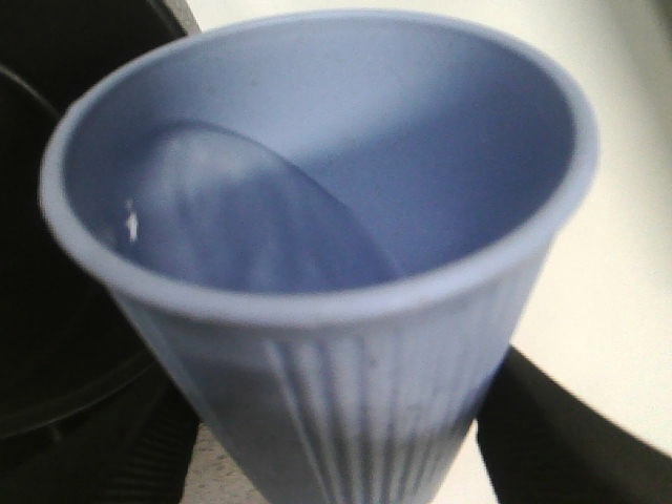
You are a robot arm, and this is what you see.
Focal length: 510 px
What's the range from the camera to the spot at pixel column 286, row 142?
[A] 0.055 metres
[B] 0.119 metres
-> B
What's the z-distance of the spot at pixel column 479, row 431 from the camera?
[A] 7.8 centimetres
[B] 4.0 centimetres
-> A
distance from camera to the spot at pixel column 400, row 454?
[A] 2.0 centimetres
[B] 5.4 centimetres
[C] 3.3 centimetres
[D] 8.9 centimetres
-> D
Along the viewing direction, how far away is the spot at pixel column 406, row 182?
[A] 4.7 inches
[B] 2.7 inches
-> A
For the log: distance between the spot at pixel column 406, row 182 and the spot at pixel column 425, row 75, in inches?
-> 1.0 inches
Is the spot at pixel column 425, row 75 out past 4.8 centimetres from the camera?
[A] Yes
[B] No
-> A
